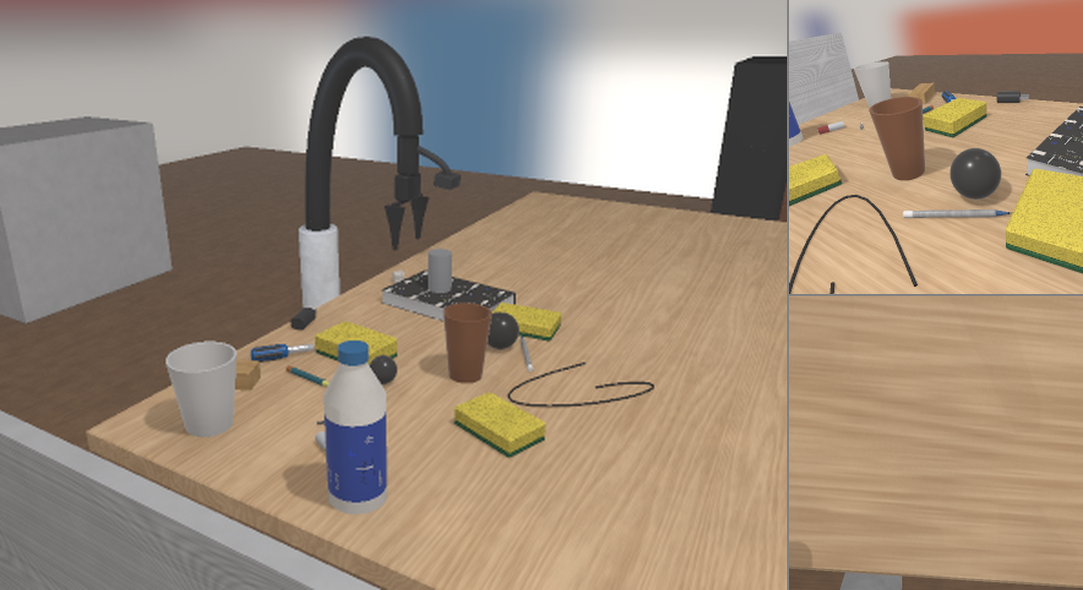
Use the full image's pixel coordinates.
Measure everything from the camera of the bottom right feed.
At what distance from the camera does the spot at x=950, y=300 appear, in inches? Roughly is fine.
6 inches
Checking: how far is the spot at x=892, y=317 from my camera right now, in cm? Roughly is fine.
15 centimeters
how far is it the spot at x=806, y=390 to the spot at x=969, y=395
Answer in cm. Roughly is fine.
6 centimeters
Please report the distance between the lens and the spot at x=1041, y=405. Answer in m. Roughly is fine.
0.16 meters
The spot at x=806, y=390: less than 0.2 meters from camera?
yes
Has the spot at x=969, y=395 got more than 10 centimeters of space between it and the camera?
yes
